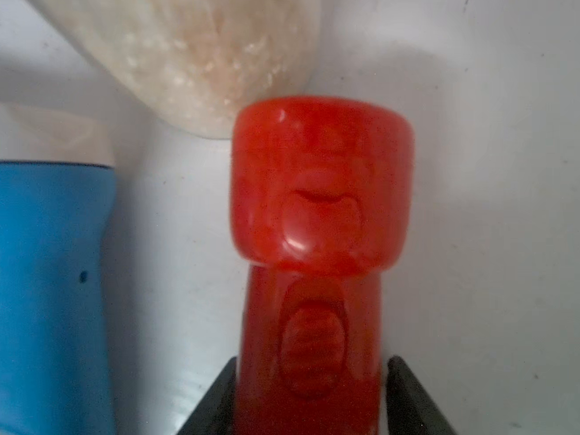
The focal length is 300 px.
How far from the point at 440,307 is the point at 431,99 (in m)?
0.065

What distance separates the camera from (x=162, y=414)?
0.337 ft

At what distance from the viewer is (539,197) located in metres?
0.093

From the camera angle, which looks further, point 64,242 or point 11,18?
point 11,18

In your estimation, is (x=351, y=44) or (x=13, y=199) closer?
(x=13, y=199)

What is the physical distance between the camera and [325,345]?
0.212 feet

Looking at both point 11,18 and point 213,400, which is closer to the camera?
point 213,400

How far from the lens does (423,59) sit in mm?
95

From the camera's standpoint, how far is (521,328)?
0.094m

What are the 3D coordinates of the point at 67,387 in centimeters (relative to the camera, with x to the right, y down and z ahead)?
(-5.2, 3.8, 7.9)

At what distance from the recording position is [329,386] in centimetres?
6.5

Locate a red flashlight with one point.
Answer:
[317, 197]

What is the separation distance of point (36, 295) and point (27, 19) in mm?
85

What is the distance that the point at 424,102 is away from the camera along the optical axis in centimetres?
9.5

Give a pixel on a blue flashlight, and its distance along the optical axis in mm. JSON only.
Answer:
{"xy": [1, 261], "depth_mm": 69}

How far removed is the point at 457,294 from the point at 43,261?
115 millimetres

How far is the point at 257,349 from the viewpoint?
0.069 m

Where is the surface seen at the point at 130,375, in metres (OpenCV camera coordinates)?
(-0.050, 0.047, 0.103)

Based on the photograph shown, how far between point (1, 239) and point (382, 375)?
10.4cm
